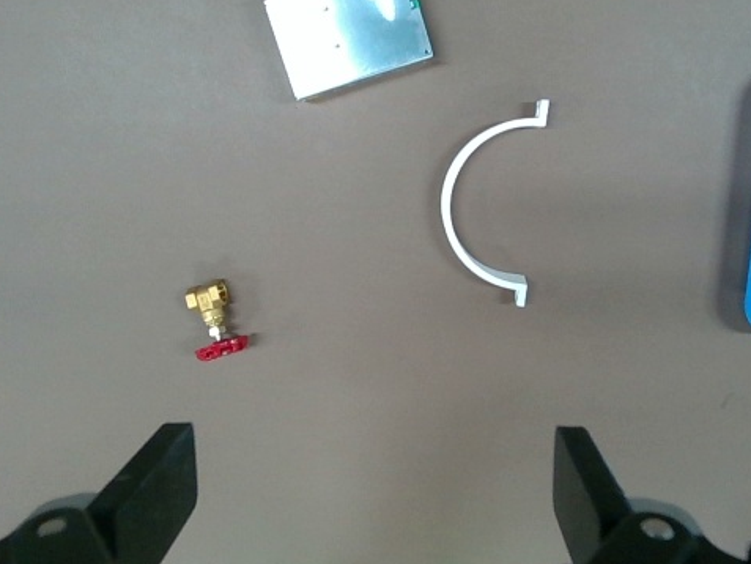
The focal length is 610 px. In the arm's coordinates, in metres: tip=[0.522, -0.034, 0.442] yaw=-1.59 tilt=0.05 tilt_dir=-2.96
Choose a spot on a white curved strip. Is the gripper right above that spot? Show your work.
White curved strip: at (510, 281)
Going straight down, the gripper lands at: (398, 231)
Gap right in the picture ≈ 0.108 m
Gap up in the picture ≈ -0.048 m
Picture right, in the arm's axes = (cos(yaw), sin(yaw)) = (cos(-1.59), sin(-1.59)) = (-0.019, -1.000)
Picture up, in the arm's axes = (-sin(yaw), cos(yaw)) = (1.000, -0.019)
Move = gap right × picture right + gap up × picture up = 0.108 × (-0.019, -1.000) + (-0.048) × (1.000, -0.019) = (-0.050, -0.107) m
Goal = tip + move = (0.522, -0.034) + (-0.050, -0.107) = (0.472, -0.141) m
Length of the move = √((-0.050)² + (-0.107)²) = 0.118 m
Lined up (within 0.02 m)? 0.118 ≥ 0.02, so no
